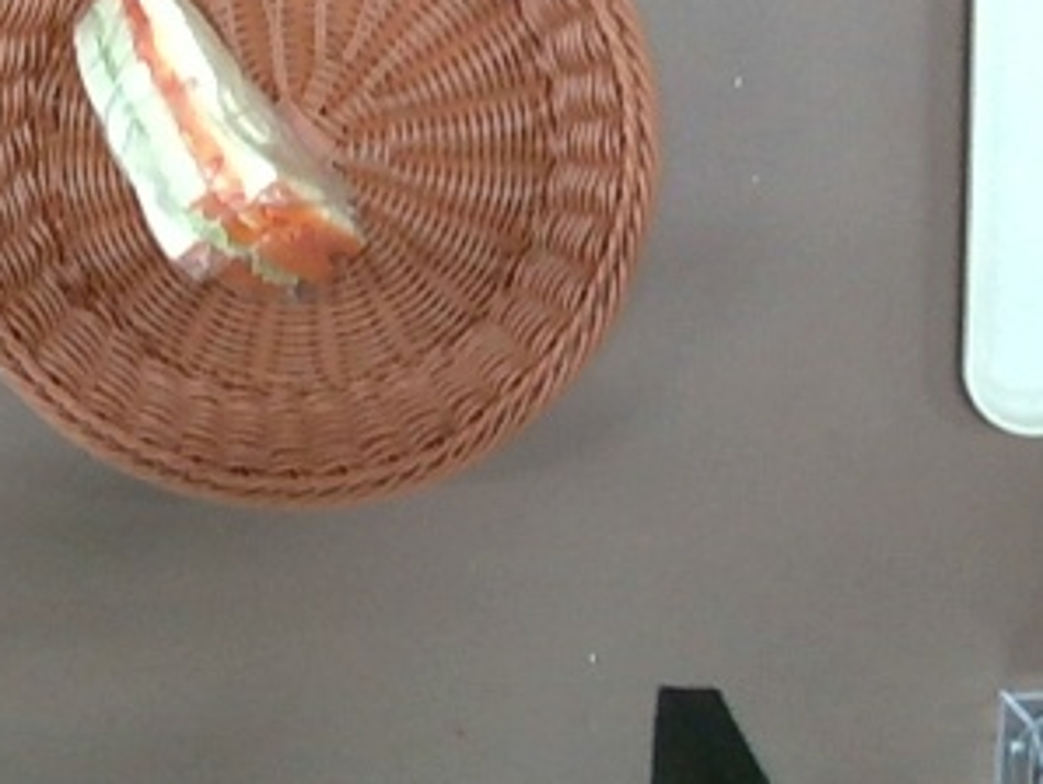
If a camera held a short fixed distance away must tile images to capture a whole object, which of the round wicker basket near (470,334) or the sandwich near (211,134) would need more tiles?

the round wicker basket

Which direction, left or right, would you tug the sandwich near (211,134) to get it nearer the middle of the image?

right

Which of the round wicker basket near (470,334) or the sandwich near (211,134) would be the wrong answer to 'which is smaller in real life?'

the round wicker basket

